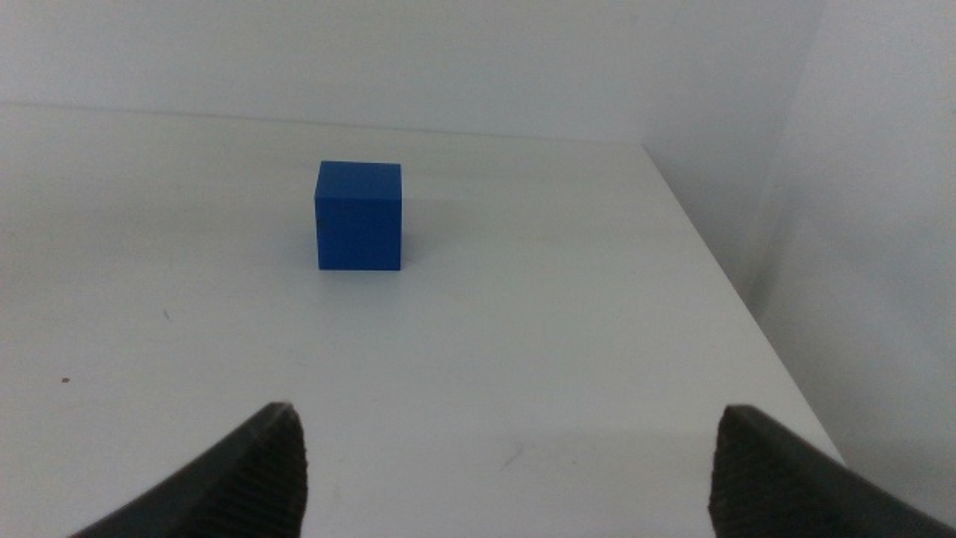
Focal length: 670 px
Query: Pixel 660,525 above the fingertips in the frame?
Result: No.
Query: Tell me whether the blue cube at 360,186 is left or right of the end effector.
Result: Confirmed: left.
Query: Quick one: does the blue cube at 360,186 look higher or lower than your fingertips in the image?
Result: The blue cube at 360,186 is higher in the image.
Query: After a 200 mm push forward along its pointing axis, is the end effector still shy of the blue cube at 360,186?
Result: yes
